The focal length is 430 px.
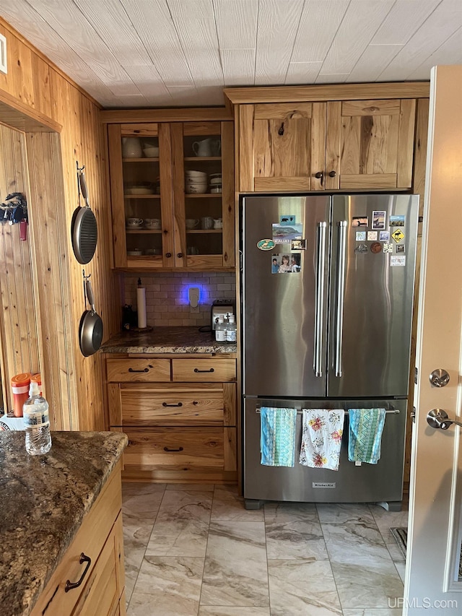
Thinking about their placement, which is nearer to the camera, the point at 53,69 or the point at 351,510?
the point at 53,69

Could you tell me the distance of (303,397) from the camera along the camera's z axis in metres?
2.44

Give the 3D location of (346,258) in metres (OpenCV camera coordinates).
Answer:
(0.62, -0.27, 2.29)

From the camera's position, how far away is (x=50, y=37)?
1757mm

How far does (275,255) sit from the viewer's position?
7.65 ft

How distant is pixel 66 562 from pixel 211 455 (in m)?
1.81

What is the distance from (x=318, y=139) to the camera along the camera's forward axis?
2.39m

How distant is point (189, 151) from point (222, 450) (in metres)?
1.94

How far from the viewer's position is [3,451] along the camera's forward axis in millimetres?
1286

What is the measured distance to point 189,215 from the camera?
283cm

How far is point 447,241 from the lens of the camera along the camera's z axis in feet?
4.72

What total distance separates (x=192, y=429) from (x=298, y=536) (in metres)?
0.87

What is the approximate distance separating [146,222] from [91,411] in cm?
125

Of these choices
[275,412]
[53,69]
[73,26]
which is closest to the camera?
[73,26]

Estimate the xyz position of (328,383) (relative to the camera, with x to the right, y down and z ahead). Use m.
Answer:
(0.55, 0.43, 2.41)

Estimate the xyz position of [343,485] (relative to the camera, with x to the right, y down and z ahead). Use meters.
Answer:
(0.66, 1.03, 2.48)

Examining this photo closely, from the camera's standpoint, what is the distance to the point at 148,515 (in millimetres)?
2475

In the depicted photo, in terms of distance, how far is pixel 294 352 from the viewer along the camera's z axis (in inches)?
94.3

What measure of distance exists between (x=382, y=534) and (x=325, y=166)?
2052 millimetres

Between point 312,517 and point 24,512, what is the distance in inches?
74.9

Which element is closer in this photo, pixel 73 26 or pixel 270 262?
pixel 73 26

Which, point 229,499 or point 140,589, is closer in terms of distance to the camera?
point 140,589

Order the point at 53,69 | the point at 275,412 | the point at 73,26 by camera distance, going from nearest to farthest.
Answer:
the point at 73,26, the point at 53,69, the point at 275,412
